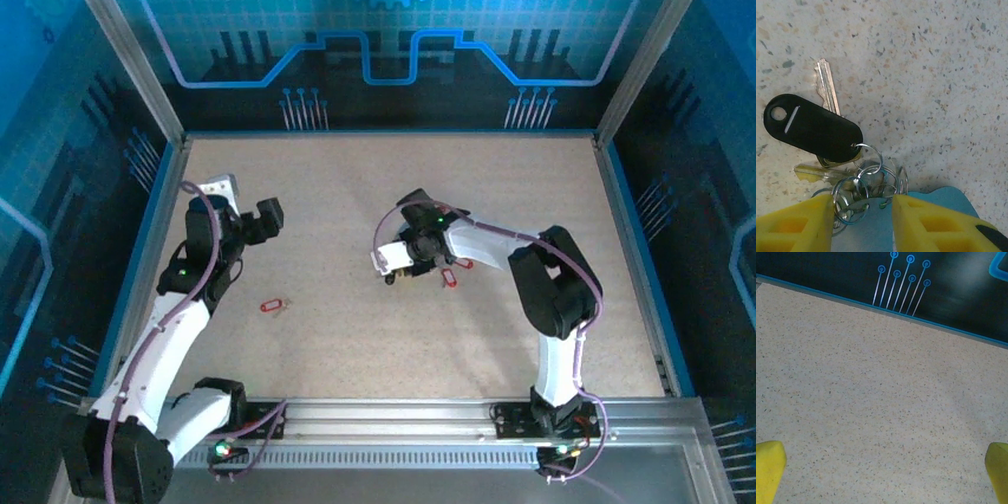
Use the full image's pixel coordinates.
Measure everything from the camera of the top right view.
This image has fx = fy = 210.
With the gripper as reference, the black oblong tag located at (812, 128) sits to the left.
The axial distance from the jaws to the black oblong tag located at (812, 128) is 17 millimetres.
